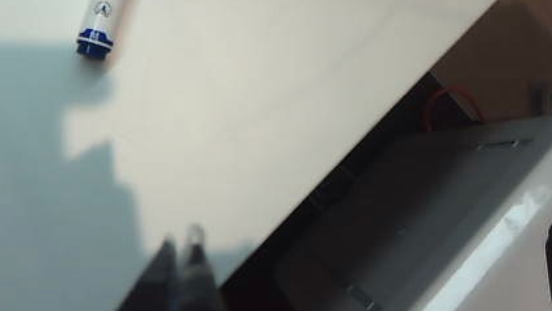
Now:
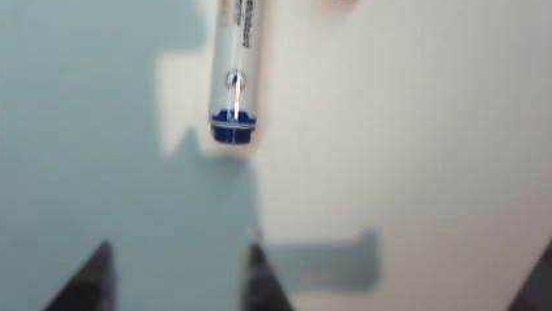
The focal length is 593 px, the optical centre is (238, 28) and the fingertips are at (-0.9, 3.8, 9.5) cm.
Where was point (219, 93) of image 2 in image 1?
[89, 17]
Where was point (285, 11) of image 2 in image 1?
out of view
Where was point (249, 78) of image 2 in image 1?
[114, 10]
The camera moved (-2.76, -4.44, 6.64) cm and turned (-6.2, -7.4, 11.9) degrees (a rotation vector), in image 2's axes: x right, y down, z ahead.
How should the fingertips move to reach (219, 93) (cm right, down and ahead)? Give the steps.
In image 1: (89, 17)
Lens distortion: small
With the camera's turn undone = (89, 17) rotated by (6.2, 7.4, -11.9) degrees = (162, -23)
Shift in y = -23 - 93 = -116 px
Pixels from centre = -23 - 28 = -51 px
Depth = (focal length × move down - pixels from centre × move ahead) / shift = (593 × (-4.44) - (-51) × 6.64) / (-116) = (-2632.92 - (-338.64)) / (-116) = -2294.28 / (-116) = 19.8 cm
Right of the camera = (x - centre x) × depth / focal length = (219 - 238) × 19.8 / 593 = -0.6 cm
Down from the camera = (y - centre y) × depth / focal length = (93 - 28) × 19.8 / 593 = 2.2 cm
From the fingertips = (right, down, depth) - fingertips = (-0.6, 2.2, 19.8) - (-0.9, 3.8, 9.5) = (0.3, -1.6, 10.3) cm
Between the fingers? no
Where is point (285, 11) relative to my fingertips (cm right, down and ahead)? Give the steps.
In image 1: out of view, so can't triangulate
Estimated depth ≈ 21.1 cm
Right of the camera = (x - centre x) × depth / focal length = (285 - 238) × 21.1 / 593 = 1.7 cm
Down from the camera = (y - centre y) × depth / focal length = (11 - 28) × 21.1 / 593 = -0.6 cm
From the fingertips = (right, down, depth) - fingertips = (1.7, -0.6, 21.1) - (-0.9, 3.8, 9.5) = (2.6, -4.4, 11.6) cm
Between the fingers? no
